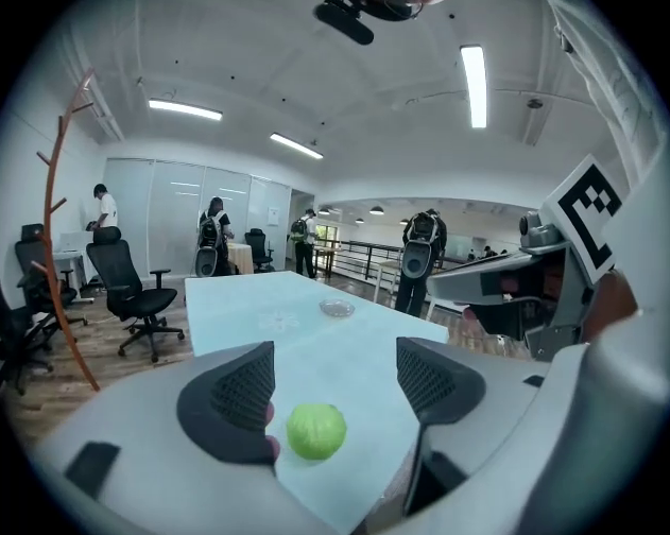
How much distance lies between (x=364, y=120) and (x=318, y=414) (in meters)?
3.879

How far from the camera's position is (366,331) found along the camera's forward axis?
22.07 inches

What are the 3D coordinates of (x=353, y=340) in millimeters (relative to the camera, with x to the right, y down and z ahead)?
(60, 242, 504)

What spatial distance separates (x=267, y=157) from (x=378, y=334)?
4.089m

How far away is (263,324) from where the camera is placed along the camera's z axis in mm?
517

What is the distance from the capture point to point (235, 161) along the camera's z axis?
261.4 centimetres

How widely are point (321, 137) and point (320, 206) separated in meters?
1.901

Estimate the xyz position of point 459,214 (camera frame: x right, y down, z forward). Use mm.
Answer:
(2615, -1106, 2793)

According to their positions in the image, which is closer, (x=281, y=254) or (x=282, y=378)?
(x=282, y=378)

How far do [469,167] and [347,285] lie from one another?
3.409m

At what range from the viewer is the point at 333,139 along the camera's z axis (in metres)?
3.147

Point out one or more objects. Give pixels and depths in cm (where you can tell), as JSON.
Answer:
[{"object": "vegetable", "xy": [315, 430]}, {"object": "dish", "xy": [337, 308], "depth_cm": 70.8}]

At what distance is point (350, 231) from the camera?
4843mm

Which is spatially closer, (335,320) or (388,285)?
(335,320)

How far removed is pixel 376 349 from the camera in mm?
462

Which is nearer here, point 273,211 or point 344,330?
point 344,330

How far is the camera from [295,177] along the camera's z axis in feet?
12.284

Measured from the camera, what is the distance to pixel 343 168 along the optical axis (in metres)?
3.785
